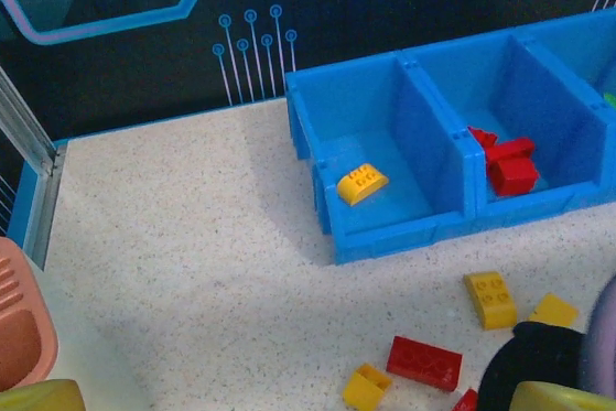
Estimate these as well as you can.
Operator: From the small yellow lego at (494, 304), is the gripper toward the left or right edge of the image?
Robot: Left.
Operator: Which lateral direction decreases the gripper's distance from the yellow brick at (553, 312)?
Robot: Right.
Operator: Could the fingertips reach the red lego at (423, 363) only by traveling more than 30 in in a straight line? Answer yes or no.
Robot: No.
